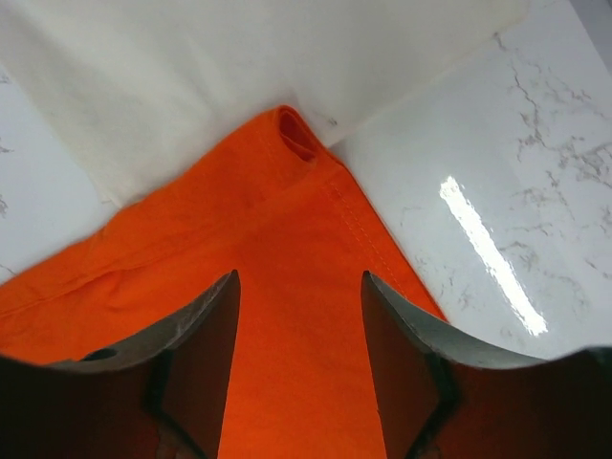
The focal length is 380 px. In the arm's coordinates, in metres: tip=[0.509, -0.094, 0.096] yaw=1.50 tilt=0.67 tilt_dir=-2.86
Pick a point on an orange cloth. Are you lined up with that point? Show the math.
Orange cloth: pixel (269, 207)
Spot straight below the gripper: (335, 234)
Offset right in the picture ≈ -0.038 m
Offset up in the picture ≈ 0.016 m
Picture right, in the arm's axes = (cos(yaw), sin(yaw)) = (cos(1.50), sin(1.50)) = (0.071, 0.997)
Picture up, in the arm's axes = (-sin(yaw), cos(yaw)) = (-0.997, 0.071)
Move = offset right × picture right + offset up × picture up = -0.038 × (0.071, 0.997) + 0.016 × (-0.997, 0.071) = (-0.019, -0.037) m
New position = tip + move = (0.509, -0.094) + (-0.019, -0.037) = (0.490, -0.131) m
Distance to move = √((-0.019)² + (-0.037)²) = 0.042 m
Lined up (within 0.02 m)? 0.042 ≥ 0.02, so no
